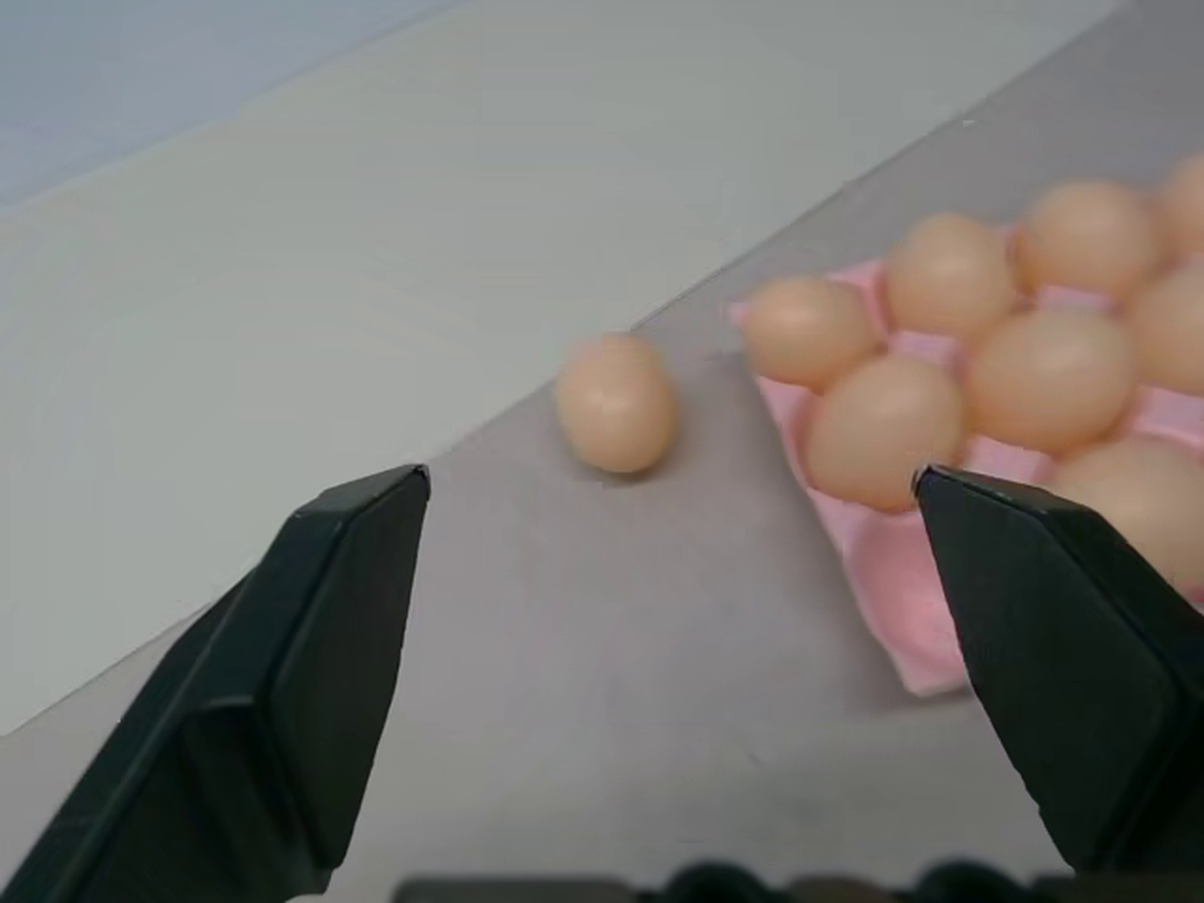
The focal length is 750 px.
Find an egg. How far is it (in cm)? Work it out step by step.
Position in the image: (617, 401)
Edge pixels: (595, 339), (639, 472)
Span in pixels = √((639 − 595)² + (472 − 339)²) = 140 px
Physical span ≈ 4.5 cm
Distance = focal length × physical span / span in pixels = 750 × 4.5 / 140 = 24.1 cm
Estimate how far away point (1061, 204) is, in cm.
23.0
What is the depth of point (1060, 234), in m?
0.23
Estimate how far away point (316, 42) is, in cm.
52.6
